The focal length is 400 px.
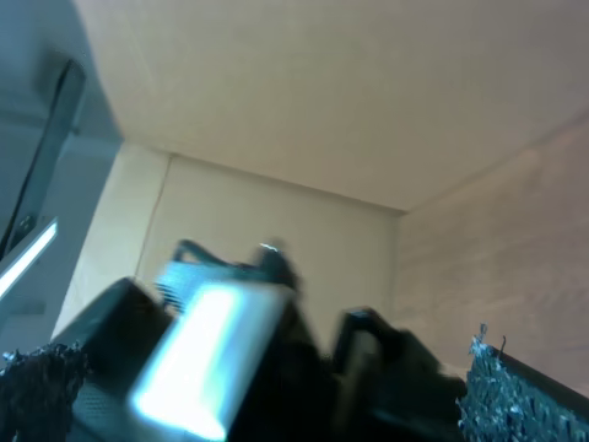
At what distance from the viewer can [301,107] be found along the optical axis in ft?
2.400

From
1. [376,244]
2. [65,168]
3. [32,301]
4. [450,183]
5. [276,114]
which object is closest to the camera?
[276,114]

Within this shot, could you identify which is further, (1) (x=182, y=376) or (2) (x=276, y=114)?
(2) (x=276, y=114)

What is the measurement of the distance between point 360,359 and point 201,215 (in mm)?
949

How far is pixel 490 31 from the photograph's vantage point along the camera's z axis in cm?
47.8

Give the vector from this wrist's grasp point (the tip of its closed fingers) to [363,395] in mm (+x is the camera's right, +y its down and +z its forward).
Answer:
(27, 24, 38)

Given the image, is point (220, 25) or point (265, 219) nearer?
point (220, 25)

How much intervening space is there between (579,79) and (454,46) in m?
0.167

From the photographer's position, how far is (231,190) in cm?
108.3

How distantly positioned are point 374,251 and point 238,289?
1.037 metres

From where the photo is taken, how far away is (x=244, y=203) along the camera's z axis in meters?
1.080

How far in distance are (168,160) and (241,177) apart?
0.205 metres

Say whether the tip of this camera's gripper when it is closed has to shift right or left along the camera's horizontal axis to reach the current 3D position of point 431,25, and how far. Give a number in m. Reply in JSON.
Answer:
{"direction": "right", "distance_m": 0.170}

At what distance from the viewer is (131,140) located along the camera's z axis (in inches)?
41.34

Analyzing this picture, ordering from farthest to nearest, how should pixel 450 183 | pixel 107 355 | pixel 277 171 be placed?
1. pixel 277 171
2. pixel 450 183
3. pixel 107 355

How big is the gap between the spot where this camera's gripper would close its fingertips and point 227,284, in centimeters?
2.3

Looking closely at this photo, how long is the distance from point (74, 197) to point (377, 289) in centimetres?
318.9

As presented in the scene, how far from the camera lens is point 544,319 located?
592 mm

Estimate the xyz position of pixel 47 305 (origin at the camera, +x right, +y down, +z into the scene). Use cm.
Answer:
(-202.6, 68.9, 316.6)

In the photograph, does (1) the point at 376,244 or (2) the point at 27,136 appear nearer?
(1) the point at 376,244

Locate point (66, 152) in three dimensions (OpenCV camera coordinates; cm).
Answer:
(-205.0, -61.4, 348.6)

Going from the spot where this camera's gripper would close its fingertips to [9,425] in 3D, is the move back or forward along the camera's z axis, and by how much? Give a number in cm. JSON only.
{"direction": "back", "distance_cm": 2.6}

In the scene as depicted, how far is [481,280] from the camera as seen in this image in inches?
29.13

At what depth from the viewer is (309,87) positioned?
67.0cm

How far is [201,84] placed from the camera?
0.738m

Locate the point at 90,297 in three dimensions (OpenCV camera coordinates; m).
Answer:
(-0.507, 0.190, 0.965)

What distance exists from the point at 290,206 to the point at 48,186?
3157 mm
